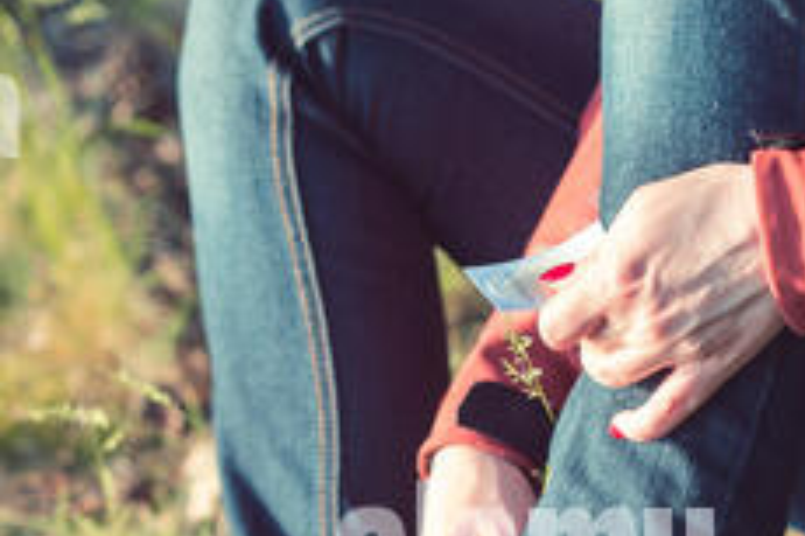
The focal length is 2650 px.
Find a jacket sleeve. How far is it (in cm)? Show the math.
Position in the image: (491, 355)
Endpoints: (425, 478), (600, 89)
Size in pixels = sqrt((600 - 425)**2 + (478 - 89)**2) = 427 px
Physical size ~ 21.8 cm
Depth = focal length * physical size / size in pixels = 2650 * 21.8 / 427 = 135.3 cm
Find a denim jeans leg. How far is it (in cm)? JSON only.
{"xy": [355, 215], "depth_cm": 144.4}
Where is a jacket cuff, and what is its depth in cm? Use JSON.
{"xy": [799, 239], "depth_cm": 117.7}
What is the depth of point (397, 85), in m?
1.439
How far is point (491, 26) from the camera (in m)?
1.473
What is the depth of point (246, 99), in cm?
143.1
